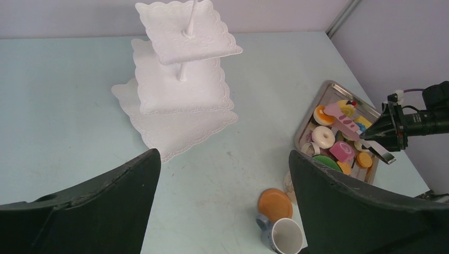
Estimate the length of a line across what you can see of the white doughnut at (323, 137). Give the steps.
Physical span ≈ 6.7 cm
Opposite edges: (315, 128), (332, 145)
Apparent span = √((332 - 315)² + (145 - 128)²) = 24 px
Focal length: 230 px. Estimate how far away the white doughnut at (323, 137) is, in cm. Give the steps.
Depth = focal length × physical span / apparent span = 230 × 6.7 / 24 = 64.2 cm
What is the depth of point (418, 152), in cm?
76.7
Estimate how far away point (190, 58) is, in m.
0.364
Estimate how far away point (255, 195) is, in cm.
56.0
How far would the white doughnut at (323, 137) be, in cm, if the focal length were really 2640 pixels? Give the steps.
Depth = focal length × physical span / apparent span = 2640 × 6.7 / 24 = 737.0 cm
